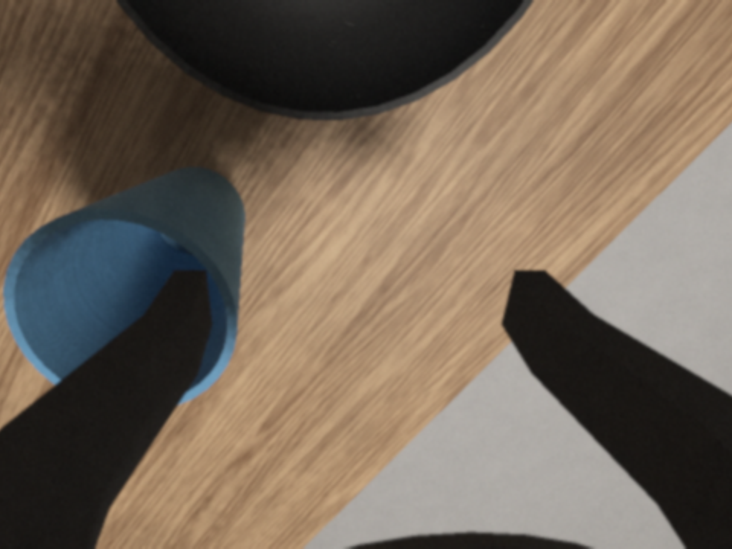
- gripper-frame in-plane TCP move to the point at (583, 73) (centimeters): 11.0 to the right and 4.3 up
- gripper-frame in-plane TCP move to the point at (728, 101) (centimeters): 17.9 to the right and 3.1 up
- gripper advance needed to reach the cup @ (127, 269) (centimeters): 6.9
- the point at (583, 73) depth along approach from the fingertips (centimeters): 11.9
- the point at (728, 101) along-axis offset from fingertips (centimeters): 11.8
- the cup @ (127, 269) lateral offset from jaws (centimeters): 9.0 to the left
